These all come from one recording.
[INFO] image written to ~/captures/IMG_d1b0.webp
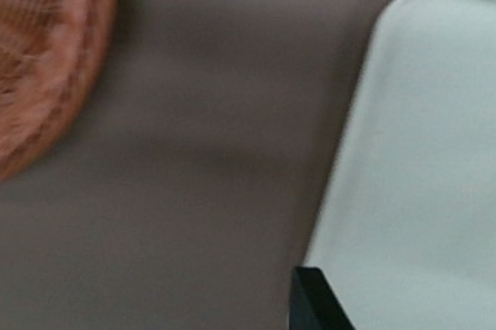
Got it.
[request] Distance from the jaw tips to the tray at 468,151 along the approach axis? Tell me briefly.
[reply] 20.4cm or so.
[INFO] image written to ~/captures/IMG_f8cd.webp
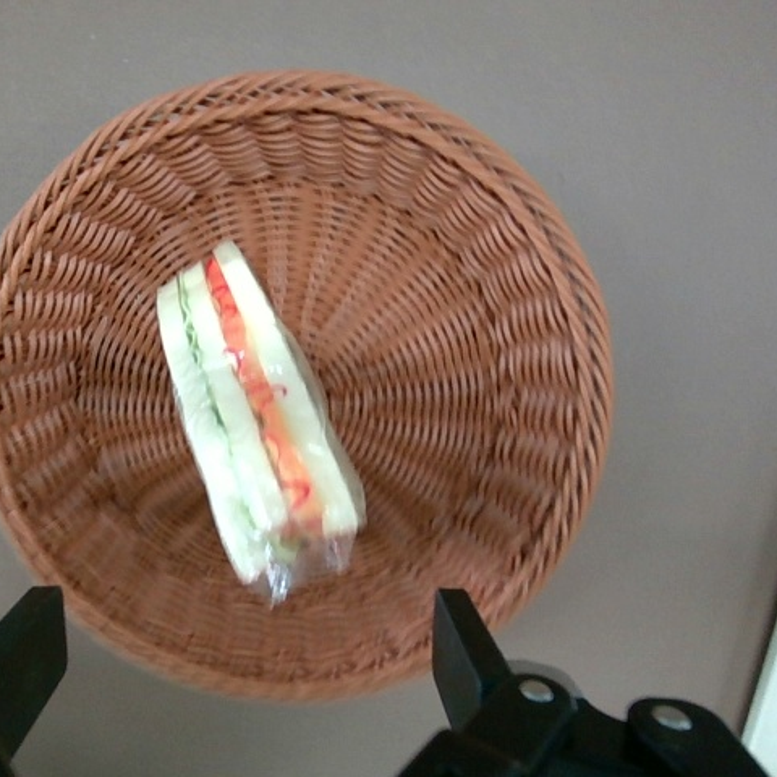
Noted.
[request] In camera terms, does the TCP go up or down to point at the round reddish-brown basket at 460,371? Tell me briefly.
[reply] Move the hand up.
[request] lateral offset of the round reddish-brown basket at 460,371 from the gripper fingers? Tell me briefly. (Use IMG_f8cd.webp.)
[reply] Approximately 9.5cm right.
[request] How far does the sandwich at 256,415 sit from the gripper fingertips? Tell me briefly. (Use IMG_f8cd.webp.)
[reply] It measures 8.8cm.
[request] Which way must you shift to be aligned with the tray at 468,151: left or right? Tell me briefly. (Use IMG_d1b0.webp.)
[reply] That's right.
